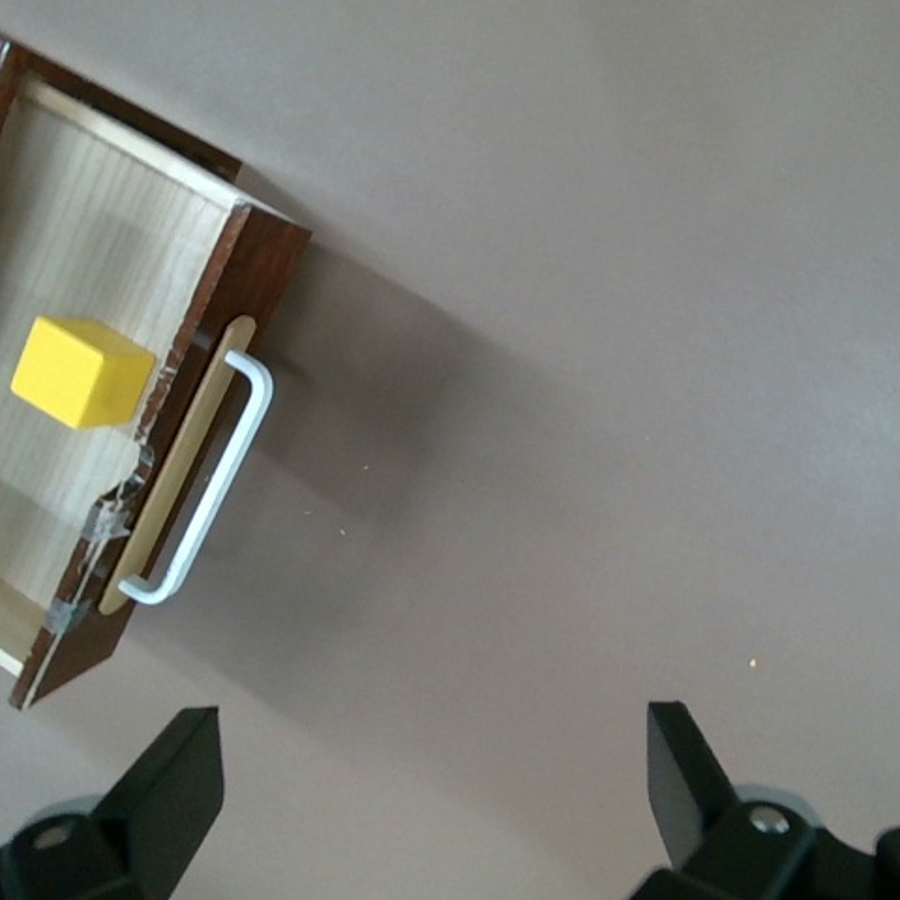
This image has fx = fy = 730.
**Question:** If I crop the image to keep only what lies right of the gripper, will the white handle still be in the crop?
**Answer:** no

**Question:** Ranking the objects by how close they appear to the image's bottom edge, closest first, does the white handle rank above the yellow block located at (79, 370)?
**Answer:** yes

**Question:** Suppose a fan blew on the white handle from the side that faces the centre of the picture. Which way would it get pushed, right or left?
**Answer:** left

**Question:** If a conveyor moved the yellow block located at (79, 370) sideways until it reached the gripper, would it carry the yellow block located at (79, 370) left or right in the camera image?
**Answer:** right

